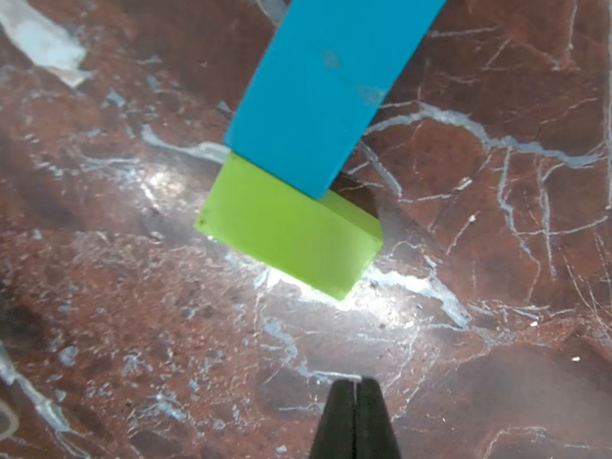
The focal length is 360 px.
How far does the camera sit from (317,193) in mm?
97

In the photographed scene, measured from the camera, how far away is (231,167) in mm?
96

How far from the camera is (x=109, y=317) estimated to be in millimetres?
135

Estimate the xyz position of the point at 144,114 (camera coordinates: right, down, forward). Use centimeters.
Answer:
(-4.4, -3.0, 10.4)

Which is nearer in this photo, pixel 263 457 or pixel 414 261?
pixel 414 261

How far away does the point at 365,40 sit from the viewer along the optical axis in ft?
0.26

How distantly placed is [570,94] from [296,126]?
8.4cm

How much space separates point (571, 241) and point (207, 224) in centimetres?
12.4

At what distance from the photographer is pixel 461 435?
164 millimetres

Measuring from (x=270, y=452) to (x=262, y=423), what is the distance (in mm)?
17

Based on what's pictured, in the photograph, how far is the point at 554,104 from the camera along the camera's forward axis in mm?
97

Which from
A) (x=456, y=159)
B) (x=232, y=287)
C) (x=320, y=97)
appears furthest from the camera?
(x=232, y=287)

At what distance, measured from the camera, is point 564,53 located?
9.1 cm

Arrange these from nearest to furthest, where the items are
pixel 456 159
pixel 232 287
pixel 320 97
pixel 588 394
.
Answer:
pixel 320 97, pixel 456 159, pixel 232 287, pixel 588 394

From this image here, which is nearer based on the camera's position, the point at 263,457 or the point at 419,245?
the point at 419,245

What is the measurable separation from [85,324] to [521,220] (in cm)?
15.3

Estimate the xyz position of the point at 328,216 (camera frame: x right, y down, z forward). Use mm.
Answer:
(7, -4, 102)

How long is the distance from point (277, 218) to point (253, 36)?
0.05 m

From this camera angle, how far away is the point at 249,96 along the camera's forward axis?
86 millimetres

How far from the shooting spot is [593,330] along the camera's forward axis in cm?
13.6

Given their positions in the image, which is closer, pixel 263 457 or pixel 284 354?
pixel 284 354

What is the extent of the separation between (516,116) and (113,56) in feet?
0.38

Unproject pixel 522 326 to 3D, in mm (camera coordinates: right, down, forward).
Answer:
(87, 36, 136)
